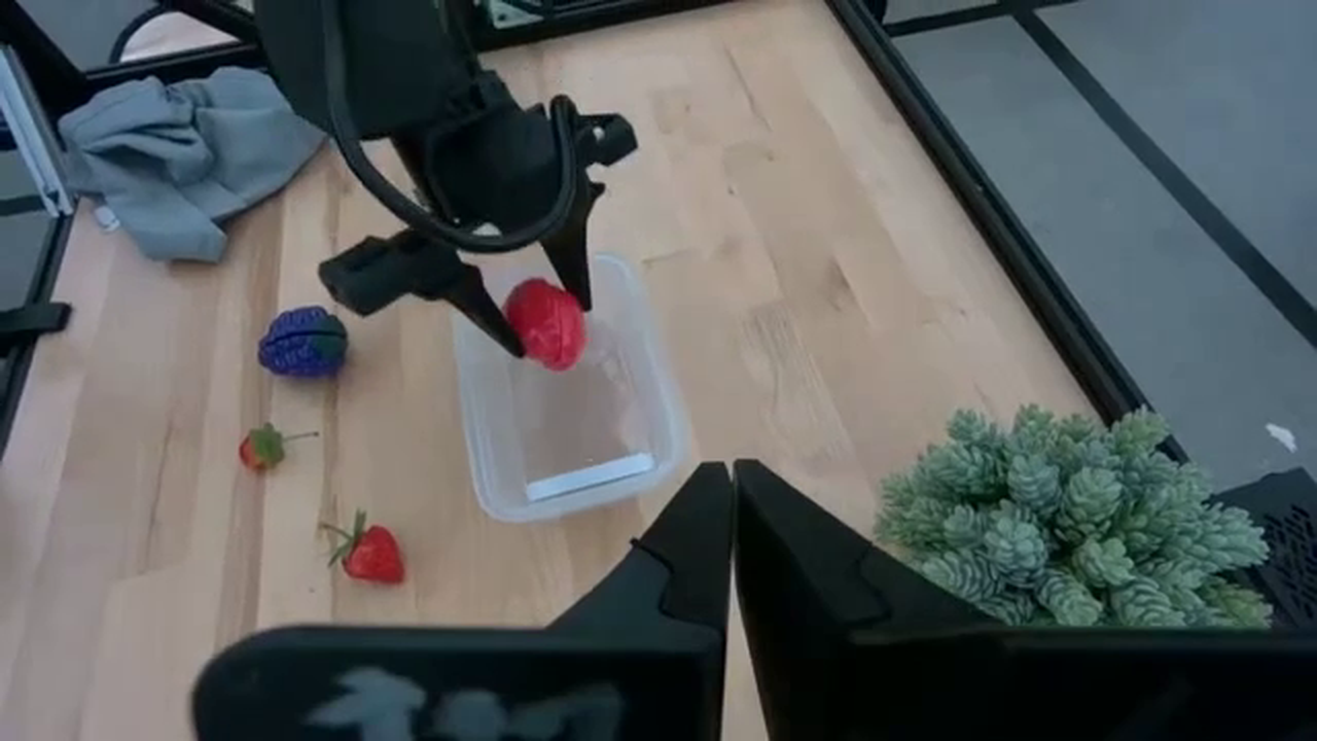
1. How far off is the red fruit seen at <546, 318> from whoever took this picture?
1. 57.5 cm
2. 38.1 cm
2
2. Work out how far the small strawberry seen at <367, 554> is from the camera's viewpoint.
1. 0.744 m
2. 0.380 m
2
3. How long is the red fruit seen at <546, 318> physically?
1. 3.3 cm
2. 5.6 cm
2
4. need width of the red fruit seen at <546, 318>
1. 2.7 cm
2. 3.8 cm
2
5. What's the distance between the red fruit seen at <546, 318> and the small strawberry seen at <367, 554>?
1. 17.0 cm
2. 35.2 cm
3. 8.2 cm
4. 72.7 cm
1
